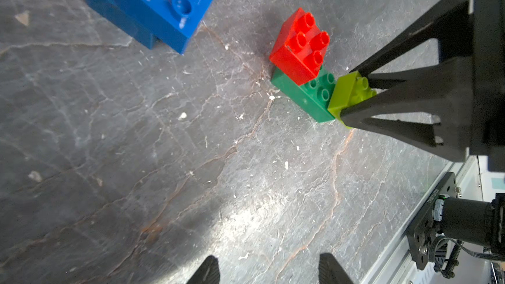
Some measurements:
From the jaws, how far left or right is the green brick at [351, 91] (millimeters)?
Right by 68 mm
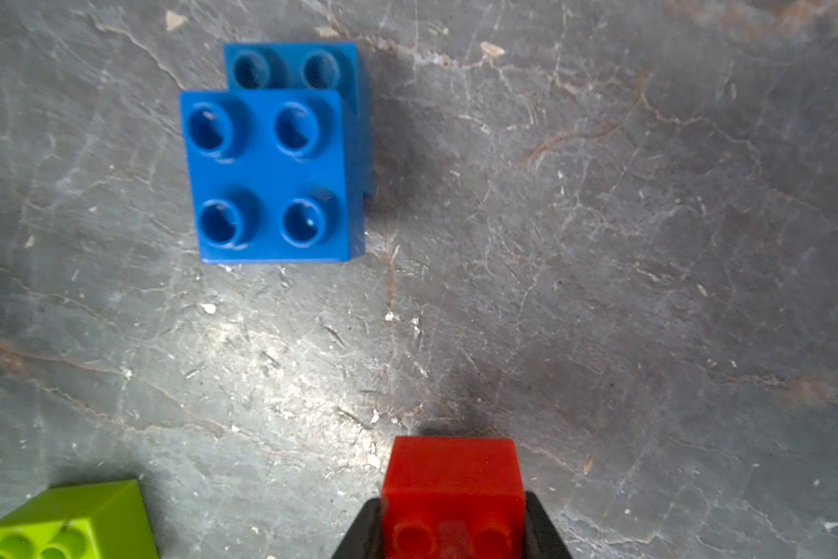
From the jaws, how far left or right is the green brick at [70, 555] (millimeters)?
Left by 110 mm
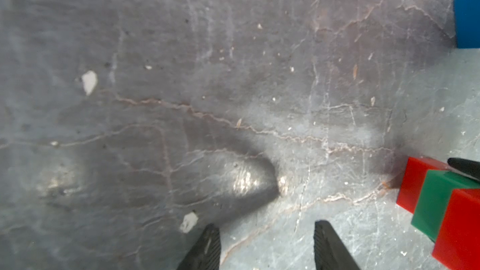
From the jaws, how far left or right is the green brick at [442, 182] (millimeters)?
Right by 100 mm
